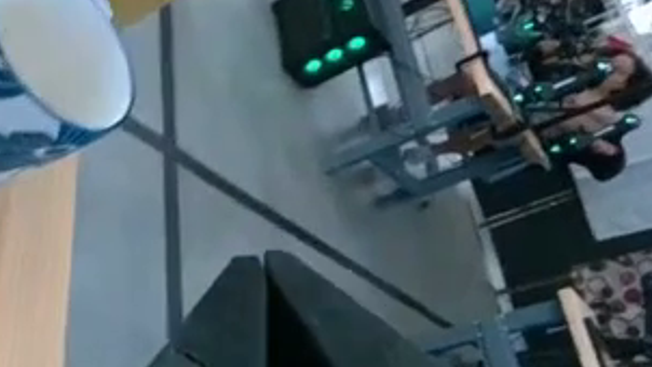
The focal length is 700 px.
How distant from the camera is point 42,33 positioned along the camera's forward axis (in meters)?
0.284

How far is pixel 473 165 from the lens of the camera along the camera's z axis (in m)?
3.909

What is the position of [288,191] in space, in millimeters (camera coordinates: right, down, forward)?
(-173, 31, 3026)

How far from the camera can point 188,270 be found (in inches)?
85.93

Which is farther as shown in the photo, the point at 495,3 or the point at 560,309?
the point at 495,3

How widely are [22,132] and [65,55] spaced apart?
1.61 inches

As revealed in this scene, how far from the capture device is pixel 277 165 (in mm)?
3022

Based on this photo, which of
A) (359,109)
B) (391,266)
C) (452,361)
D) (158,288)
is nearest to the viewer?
(158,288)

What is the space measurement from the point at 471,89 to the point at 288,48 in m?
0.886

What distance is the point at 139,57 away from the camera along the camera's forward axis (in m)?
2.374

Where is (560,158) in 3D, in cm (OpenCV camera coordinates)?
(120.0, -13.5, 404.6)

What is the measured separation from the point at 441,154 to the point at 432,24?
774 millimetres

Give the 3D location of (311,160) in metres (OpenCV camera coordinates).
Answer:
(-0.081, -0.108, 3.355)

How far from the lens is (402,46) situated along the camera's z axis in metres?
3.425

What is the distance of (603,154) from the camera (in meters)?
4.280

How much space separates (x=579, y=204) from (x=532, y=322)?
102.56 inches

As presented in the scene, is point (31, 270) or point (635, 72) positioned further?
point (635, 72)

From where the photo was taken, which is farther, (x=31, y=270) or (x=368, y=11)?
(x=368, y=11)

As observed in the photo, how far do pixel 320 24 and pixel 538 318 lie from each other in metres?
1.636

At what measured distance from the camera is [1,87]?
263 mm

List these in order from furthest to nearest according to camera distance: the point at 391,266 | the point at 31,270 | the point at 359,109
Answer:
the point at 359,109 > the point at 391,266 > the point at 31,270

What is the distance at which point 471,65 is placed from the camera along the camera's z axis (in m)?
3.195

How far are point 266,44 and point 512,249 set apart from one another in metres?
2.833
